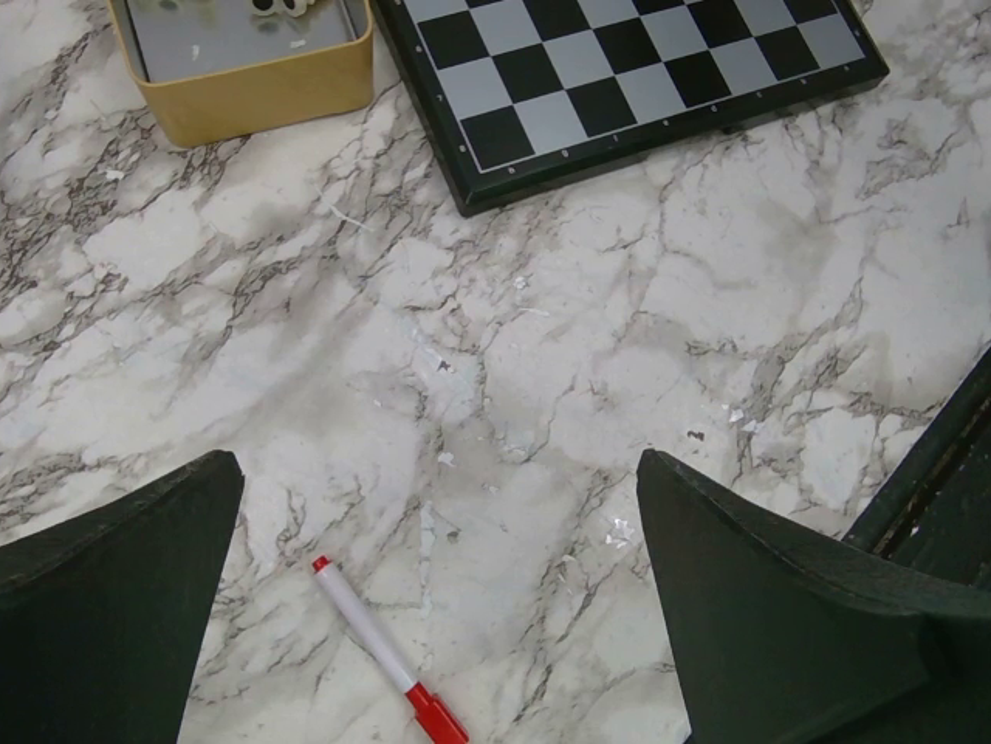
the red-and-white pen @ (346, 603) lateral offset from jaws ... 4.8 centimeters to the left
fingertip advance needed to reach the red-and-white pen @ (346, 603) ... 3.6 centimeters
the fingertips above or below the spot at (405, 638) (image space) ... above
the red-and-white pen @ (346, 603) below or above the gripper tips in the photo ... below
